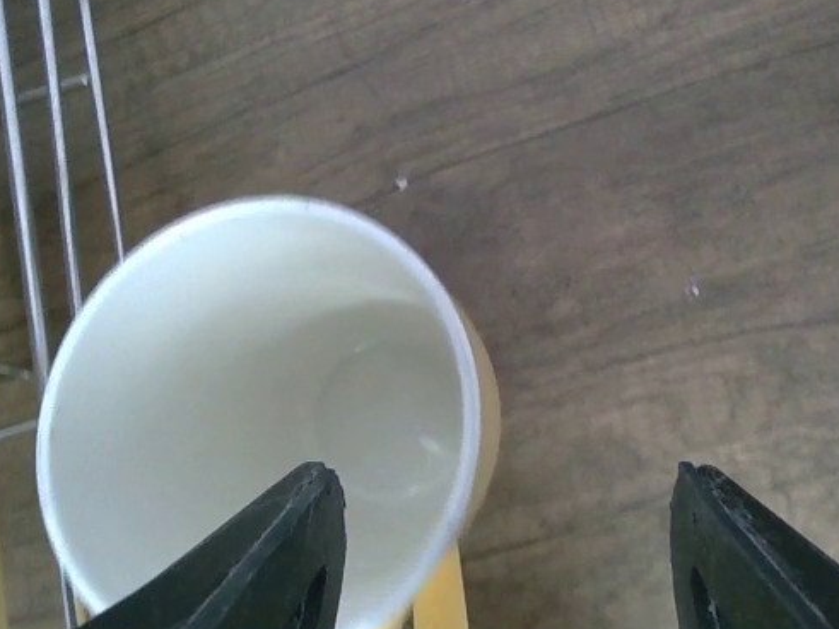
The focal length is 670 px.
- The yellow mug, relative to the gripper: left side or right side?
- It's left for the yellow mug.
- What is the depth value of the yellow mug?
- About 141 mm.
